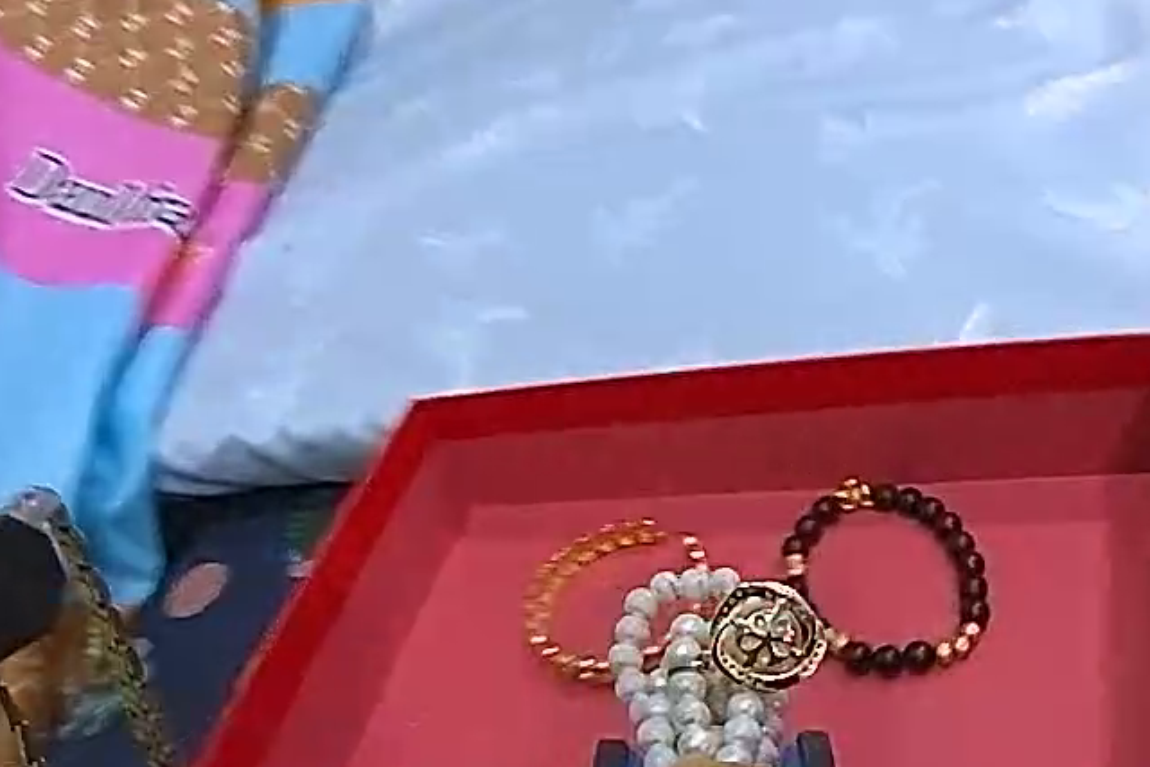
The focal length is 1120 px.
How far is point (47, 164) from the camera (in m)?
0.497
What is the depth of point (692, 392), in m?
0.323
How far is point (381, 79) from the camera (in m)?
0.651
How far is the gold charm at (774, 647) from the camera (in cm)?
14.9
